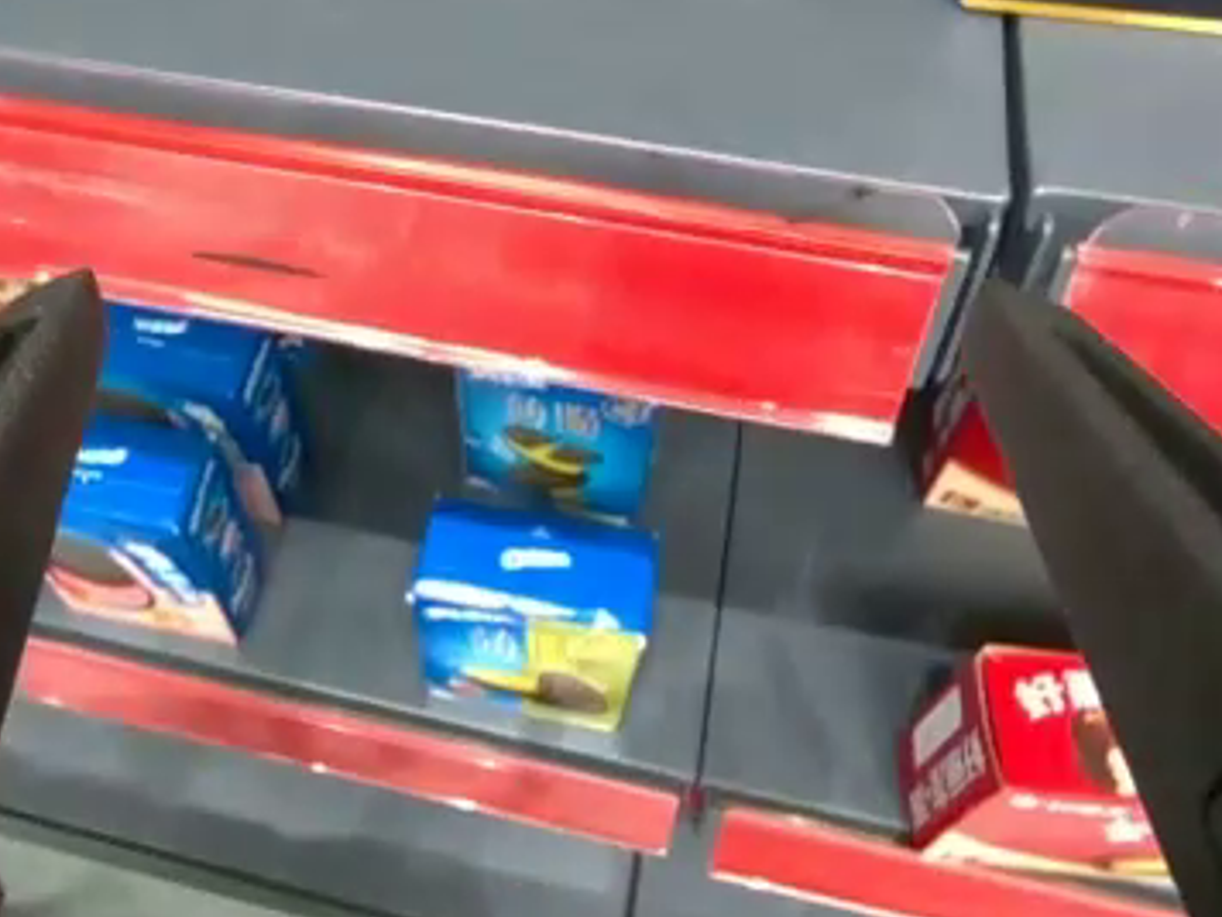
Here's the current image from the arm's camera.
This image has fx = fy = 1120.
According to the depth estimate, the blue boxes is 47.7 centimeters from the camera.
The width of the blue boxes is 10.1 centimeters.
